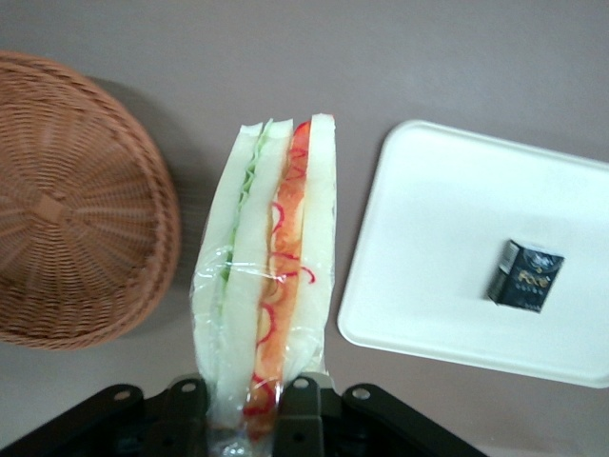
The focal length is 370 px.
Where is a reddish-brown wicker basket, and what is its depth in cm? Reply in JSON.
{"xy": [76, 199], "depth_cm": 38.4}
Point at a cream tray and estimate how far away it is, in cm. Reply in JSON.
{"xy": [447, 248], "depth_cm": 42.0}
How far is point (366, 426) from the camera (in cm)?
10.1
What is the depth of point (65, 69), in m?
0.311
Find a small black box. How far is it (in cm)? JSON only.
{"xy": [526, 276], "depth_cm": 39.9}
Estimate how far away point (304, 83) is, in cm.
36.9
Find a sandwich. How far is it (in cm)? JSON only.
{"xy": [268, 276], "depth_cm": 13.1}
